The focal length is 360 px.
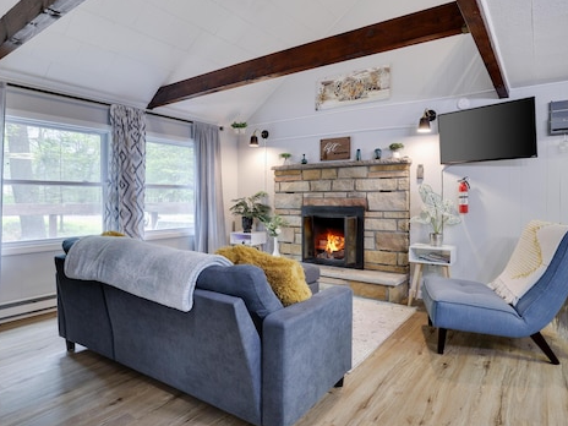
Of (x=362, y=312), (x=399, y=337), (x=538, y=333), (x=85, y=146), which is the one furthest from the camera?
(x=85, y=146)

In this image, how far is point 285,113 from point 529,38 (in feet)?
10.6

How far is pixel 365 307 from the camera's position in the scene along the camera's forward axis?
3.58m

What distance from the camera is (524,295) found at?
2347mm

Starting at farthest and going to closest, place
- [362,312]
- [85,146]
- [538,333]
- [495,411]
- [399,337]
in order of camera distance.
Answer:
[85,146]
[362,312]
[399,337]
[538,333]
[495,411]

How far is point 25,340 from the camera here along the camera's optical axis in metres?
3.04

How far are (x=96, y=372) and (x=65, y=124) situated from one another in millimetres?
2604

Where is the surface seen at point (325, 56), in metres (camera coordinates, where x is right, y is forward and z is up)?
(0.37, 3.08, 1.38)

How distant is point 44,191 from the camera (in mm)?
3819

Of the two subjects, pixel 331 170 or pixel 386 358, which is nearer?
pixel 386 358

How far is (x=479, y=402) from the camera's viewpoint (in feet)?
6.36

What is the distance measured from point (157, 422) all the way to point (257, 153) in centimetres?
402

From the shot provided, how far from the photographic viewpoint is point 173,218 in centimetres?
500

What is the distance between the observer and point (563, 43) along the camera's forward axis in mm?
2228

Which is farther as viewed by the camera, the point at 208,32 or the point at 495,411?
the point at 208,32

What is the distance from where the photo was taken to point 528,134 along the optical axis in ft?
9.88

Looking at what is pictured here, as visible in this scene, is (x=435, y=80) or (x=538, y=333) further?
(x=435, y=80)

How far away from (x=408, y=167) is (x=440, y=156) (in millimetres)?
379

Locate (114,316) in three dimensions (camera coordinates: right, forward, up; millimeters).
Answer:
(-1005, 2267, -616)

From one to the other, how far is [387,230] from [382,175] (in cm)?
65

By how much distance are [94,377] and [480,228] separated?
3491mm

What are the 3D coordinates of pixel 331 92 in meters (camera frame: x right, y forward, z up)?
(0.62, 4.53, 1.57)

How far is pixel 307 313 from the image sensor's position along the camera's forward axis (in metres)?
1.73
